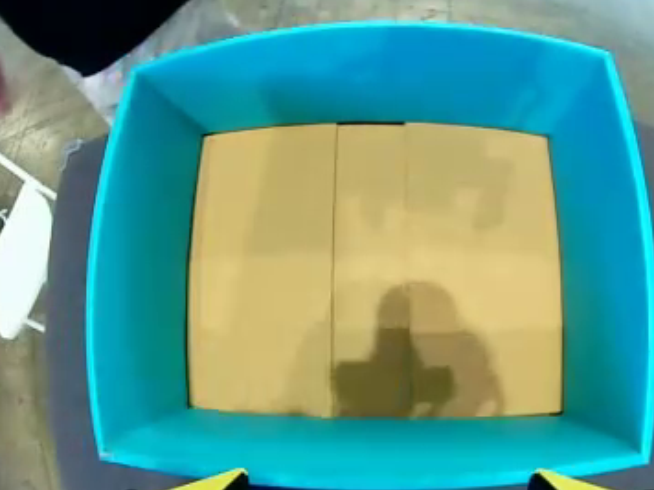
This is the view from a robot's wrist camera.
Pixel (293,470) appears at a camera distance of 0.193 m.
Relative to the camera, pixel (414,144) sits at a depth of 0.359 m.
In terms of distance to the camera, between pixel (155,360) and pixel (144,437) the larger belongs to pixel (155,360).
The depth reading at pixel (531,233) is 0.325 m.
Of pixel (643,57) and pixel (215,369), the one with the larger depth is pixel (643,57).
